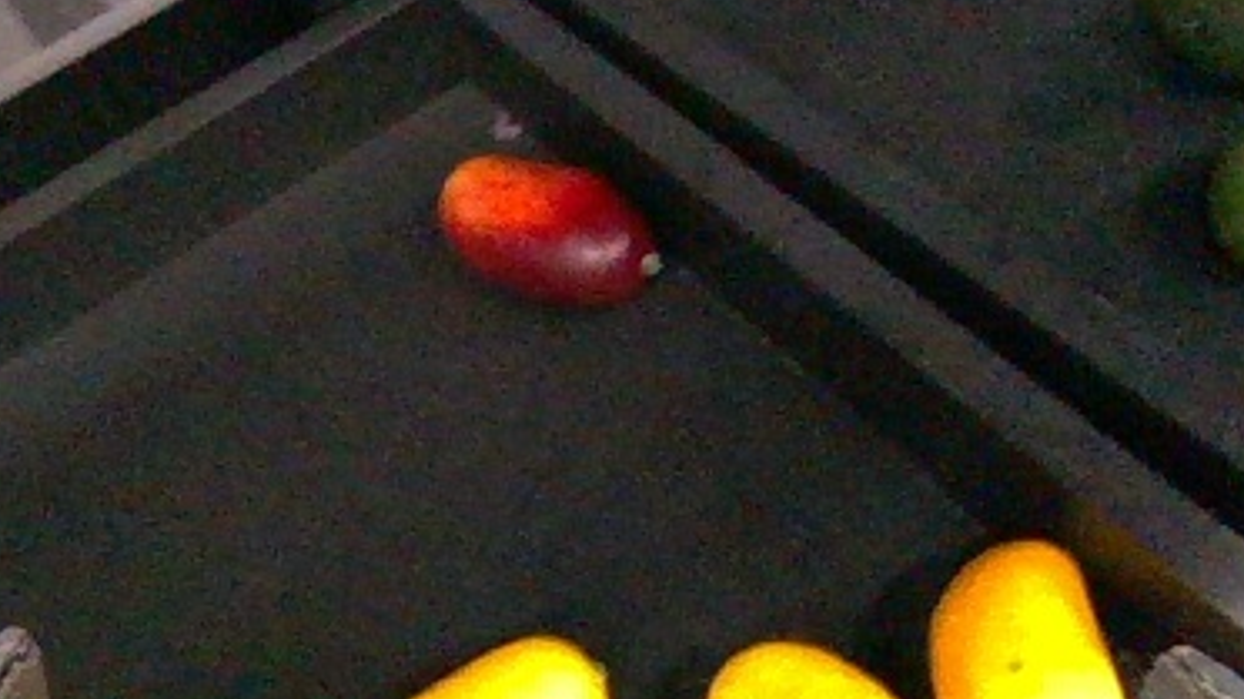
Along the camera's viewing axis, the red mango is 63.4cm out.
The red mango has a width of 6.6cm.
